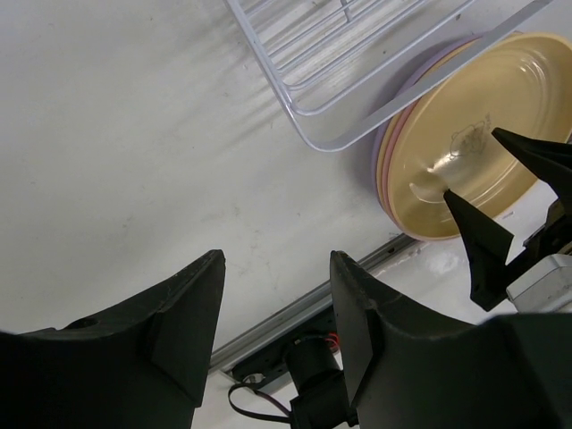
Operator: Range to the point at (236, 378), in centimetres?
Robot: 47.5
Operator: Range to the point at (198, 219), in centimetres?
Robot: 31.2
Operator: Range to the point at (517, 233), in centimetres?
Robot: 51.1
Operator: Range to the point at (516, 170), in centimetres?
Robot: 37.2
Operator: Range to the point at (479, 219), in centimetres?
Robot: 33.8
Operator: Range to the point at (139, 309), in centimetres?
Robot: 8.4
